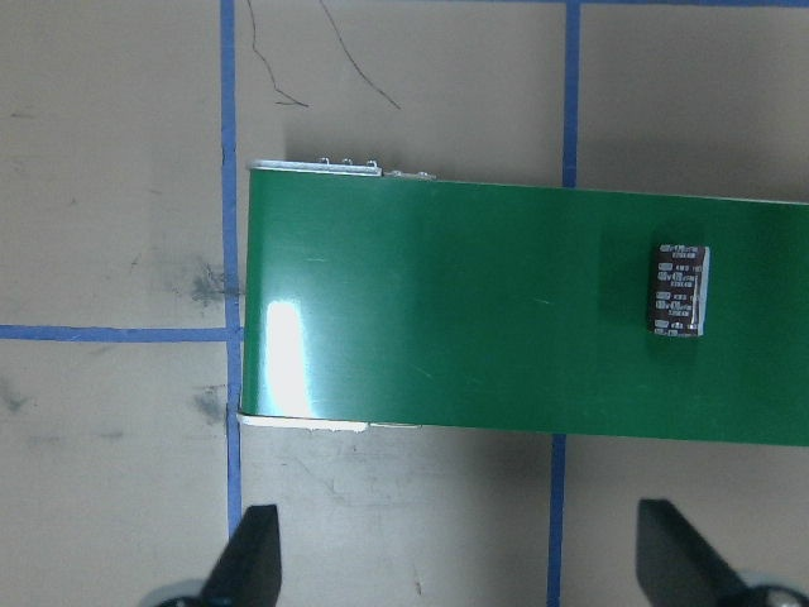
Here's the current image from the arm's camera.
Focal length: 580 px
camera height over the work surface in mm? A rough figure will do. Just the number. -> 426
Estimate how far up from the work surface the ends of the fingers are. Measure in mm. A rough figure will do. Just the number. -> 271
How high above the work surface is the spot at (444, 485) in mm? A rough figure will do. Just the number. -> 0
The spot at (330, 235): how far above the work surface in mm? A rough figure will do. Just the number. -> 69
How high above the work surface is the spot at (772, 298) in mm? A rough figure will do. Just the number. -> 66
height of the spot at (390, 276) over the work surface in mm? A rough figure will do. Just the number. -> 69
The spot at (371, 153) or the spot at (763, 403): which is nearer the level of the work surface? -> spot at (371, 153)
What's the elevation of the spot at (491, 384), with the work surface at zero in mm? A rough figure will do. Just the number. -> 72
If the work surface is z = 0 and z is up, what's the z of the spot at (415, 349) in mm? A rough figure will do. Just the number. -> 70
